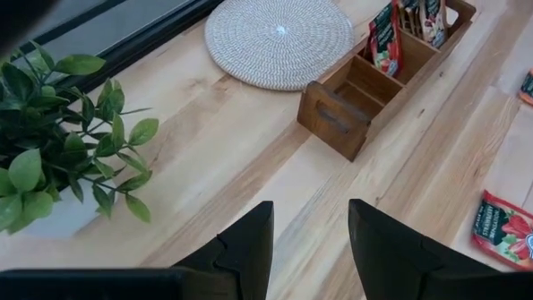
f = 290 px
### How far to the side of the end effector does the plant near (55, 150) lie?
From here, 16.4 cm to the left.

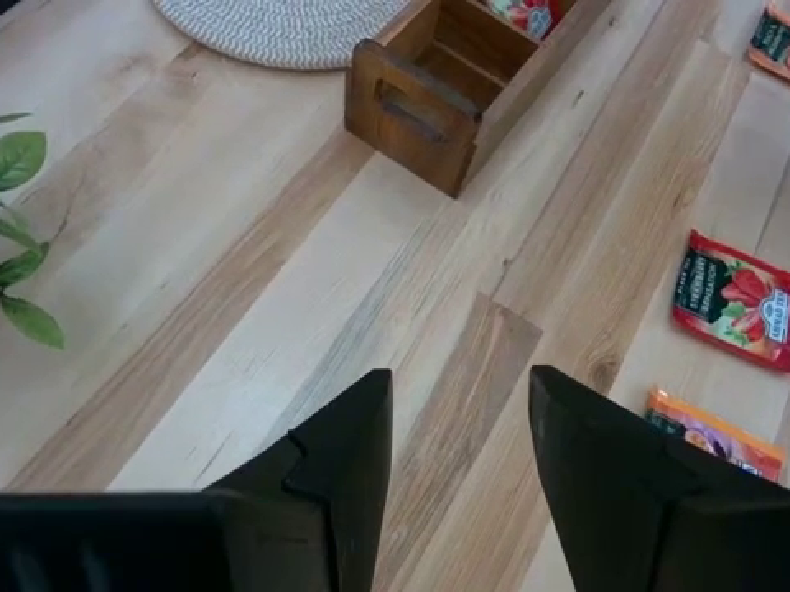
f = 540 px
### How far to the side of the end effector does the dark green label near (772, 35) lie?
From here, 24.7 cm to the right.

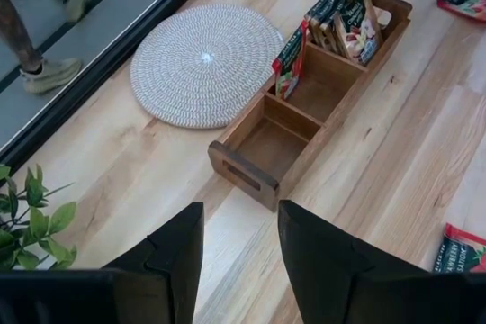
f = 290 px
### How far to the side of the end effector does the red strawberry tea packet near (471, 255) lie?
From here, 20.8 cm to the right.

